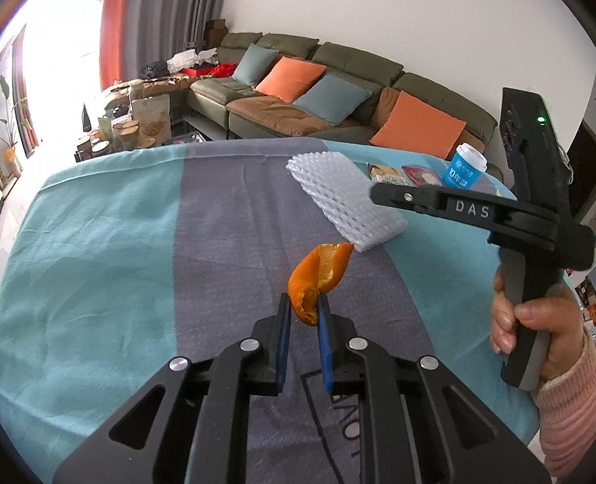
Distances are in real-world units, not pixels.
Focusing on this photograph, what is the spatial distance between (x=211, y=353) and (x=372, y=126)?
1.447 meters

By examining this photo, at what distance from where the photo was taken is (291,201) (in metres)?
0.195

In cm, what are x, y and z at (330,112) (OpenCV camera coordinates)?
(18.8, -75.6, 120.3)

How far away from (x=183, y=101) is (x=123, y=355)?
2228mm

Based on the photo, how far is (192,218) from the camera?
163mm

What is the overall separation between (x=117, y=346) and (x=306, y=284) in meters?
0.117

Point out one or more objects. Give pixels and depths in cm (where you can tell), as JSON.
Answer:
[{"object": "white foam net", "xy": [345, 197]}, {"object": "blue cup", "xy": [464, 171], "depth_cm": 26.7}, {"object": "table", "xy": [110, 238], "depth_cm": 13.2}, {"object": "orange peel", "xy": [318, 278], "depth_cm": 12.7}]

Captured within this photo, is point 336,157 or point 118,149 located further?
point 118,149

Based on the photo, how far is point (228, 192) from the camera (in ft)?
0.614

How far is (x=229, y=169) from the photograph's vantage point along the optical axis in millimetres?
205

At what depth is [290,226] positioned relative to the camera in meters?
0.177

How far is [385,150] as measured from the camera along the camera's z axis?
0.995 feet

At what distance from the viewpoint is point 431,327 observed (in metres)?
0.141

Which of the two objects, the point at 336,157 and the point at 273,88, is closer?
the point at 336,157

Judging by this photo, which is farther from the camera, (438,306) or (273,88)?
(273,88)

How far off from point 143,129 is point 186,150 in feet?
2.376

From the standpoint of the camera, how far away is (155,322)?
0.358 feet

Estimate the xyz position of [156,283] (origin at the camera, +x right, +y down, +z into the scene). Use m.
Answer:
(-0.088, 0.026, 0.124)
